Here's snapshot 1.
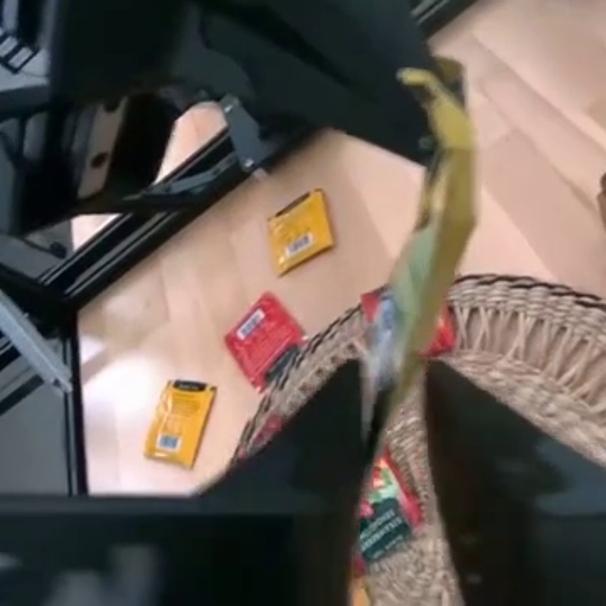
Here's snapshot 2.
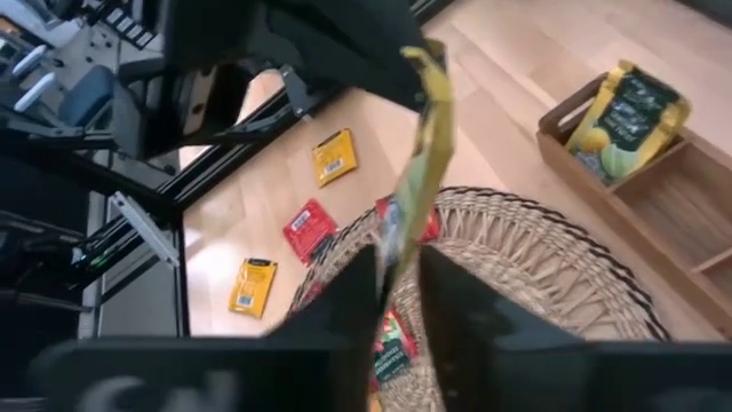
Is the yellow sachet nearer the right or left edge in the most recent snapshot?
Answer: Left
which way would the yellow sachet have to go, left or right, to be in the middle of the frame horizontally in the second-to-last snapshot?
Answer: Right
